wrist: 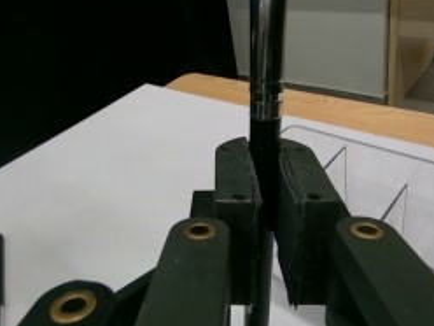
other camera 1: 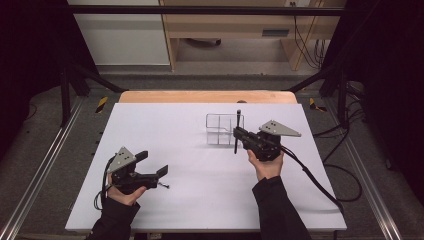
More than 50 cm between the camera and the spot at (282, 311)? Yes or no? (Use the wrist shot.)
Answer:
no
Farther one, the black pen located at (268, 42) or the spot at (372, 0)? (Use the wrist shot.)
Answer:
the spot at (372, 0)
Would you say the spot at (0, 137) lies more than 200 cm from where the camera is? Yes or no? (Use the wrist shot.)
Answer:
no
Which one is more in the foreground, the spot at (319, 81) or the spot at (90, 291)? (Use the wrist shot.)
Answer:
the spot at (90, 291)
